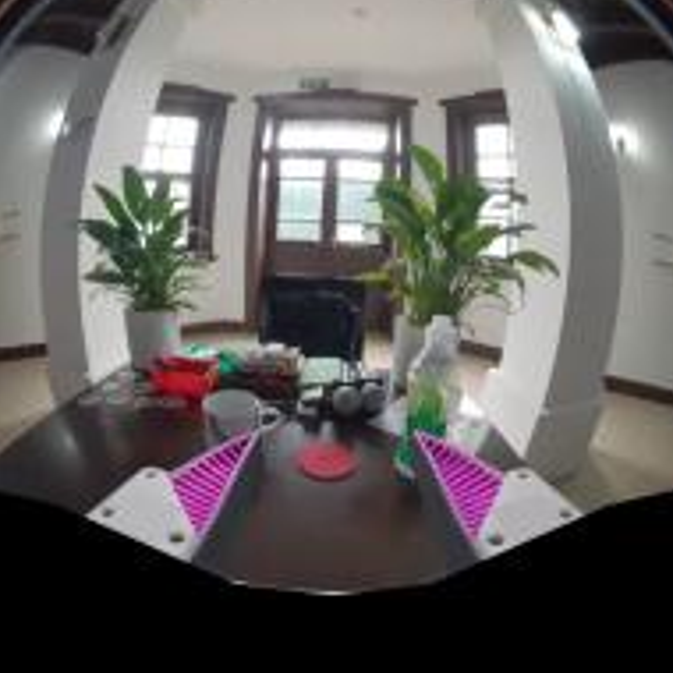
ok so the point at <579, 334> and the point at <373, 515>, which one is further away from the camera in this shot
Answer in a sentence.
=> In terms of distance to the camera, between the point at <579, 334> and the point at <373, 515> the larger belongs to the point at <579, 334>.
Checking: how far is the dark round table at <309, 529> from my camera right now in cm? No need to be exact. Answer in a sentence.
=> As far as I can tell, the dark round table at <309, 529> is 32 cm from the camera.
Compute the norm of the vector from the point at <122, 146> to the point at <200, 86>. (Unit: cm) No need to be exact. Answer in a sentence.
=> Taking depth into account, the point at <122, 146> and the point at <200, 86> are 237 cm apart.
